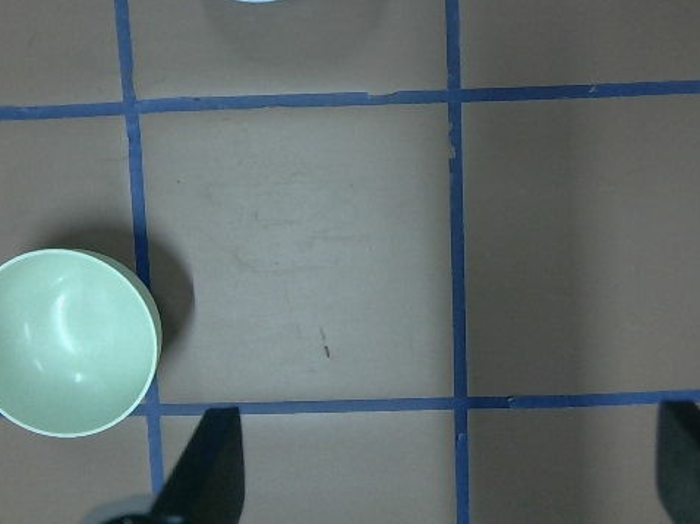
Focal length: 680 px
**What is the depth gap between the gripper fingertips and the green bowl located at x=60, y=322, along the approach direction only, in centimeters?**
Approx. 34.8 cm.

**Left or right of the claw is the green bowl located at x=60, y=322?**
Left.

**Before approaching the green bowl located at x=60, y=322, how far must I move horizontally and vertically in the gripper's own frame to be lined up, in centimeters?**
26.8 cm left, 9.5 cm down.

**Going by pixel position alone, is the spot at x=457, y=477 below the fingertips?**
Yes.

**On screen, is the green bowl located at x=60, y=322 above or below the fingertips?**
Above.

